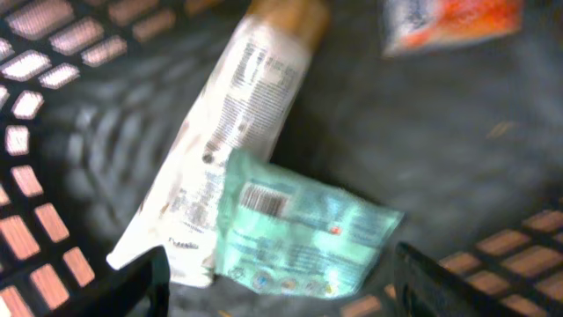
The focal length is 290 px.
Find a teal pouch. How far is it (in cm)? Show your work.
Pixel: (303, 233)
Edge pixels: (274, 293), (317, 181)
Span in the image = sqrt((317 - 274)^2 + (293 - 181)^2) = 120 px
Physical span: about 7.7 cm
Distance = focal length * physical span / span in the image = 290 * 7.7 / 120 = 18.6 cm
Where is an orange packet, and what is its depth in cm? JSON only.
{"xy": [428, 23], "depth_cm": 17.9}
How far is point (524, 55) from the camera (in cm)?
20.4
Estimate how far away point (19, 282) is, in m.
0.166
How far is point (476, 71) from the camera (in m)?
0.207
